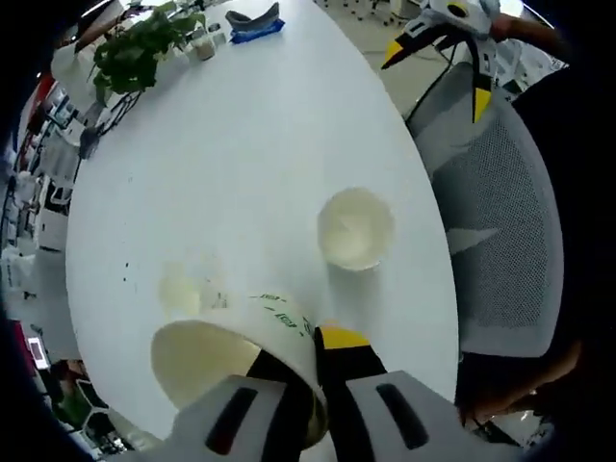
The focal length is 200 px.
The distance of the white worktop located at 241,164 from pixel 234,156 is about 0.023m.
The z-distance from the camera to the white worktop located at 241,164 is 0.307m.
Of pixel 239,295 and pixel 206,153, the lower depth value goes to pixel 239,295.
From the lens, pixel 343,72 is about 0.342m away.
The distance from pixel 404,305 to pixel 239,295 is 0.237m.
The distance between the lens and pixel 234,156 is 0.311m.
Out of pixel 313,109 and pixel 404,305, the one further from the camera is pixel 313,109.
